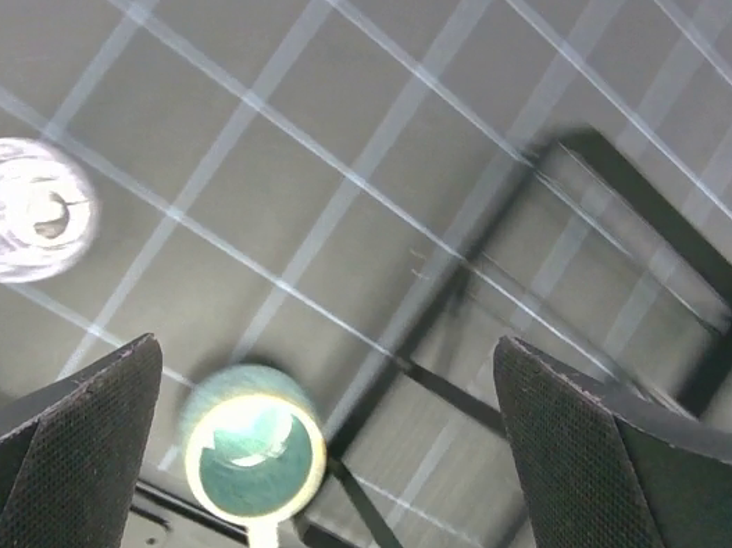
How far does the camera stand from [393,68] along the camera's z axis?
0.471 meters

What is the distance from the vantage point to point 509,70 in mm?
506

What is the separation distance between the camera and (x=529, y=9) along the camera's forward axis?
50.8cm

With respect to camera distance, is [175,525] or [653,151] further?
[653,151]

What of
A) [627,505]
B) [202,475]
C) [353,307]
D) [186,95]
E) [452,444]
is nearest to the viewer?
[627,505]

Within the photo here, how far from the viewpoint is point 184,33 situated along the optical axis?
414 mm

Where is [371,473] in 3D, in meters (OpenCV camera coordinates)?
(0.005, 0.182, 0.493)

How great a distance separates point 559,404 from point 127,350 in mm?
100

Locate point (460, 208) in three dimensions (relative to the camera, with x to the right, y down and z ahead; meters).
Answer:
(0.085, -0.059, 0.501)

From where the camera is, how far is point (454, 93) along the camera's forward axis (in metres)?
0.490

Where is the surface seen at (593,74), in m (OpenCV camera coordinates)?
(0.218, -0.192, 0.535)

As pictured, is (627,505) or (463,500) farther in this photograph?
(463,500)

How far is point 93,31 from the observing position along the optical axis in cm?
39.4

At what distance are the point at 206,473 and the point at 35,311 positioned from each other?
17.7cm

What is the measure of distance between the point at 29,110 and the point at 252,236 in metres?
0.185

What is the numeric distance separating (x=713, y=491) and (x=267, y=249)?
0.403 m

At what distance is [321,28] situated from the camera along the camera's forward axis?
44.8 cm

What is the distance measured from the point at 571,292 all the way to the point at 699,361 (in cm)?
16.1

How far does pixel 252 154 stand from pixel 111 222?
121 millimetres

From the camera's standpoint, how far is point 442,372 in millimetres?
508

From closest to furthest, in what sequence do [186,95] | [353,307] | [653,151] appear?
1. [186,95]
2. [353,307]
3. [653,151]

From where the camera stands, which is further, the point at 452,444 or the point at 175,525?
the point at 452,444

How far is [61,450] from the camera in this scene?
0.092m
